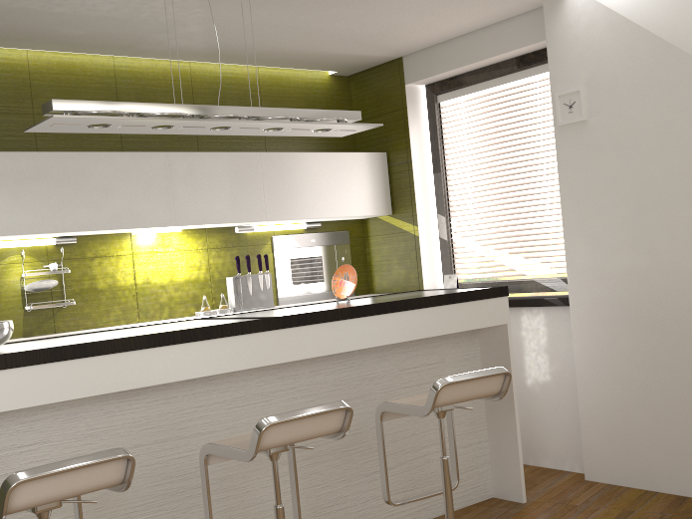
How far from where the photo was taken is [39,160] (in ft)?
15.1

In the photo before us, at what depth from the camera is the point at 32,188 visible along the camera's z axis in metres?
4.56

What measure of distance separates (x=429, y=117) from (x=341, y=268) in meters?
1.86

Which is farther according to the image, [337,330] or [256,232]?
[256,232]

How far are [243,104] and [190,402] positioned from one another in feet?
8.92

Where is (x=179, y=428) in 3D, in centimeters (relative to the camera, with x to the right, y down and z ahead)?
(-69, 70, 360)

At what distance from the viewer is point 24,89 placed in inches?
193

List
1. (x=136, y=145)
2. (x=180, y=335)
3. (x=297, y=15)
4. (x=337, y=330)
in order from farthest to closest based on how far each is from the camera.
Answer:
(x=136, y=145) > (x=297, y=15) > (x=337, y=330) > (x=180, y=335)

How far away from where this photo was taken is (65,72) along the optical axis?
5.06 metres

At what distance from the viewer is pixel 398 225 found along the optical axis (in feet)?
20.1

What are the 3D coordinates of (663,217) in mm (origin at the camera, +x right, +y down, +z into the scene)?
(1582, -207, 4478)

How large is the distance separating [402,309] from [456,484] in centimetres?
83

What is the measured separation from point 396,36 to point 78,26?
1.91 m

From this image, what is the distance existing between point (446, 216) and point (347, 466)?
2.35 meters

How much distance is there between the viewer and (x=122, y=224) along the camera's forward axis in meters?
4.86

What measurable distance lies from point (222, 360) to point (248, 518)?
0.77 metres

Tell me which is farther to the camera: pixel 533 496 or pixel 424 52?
pixel 424 52

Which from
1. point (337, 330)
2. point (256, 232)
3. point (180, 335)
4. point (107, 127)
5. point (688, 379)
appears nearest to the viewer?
point (180, 335)

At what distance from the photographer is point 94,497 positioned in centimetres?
335

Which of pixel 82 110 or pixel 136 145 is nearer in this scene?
pixel 82 110

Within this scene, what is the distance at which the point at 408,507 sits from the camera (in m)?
4.37

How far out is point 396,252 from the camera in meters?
6.16

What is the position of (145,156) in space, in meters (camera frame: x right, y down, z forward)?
(-1.14, -0.58, 4.98)
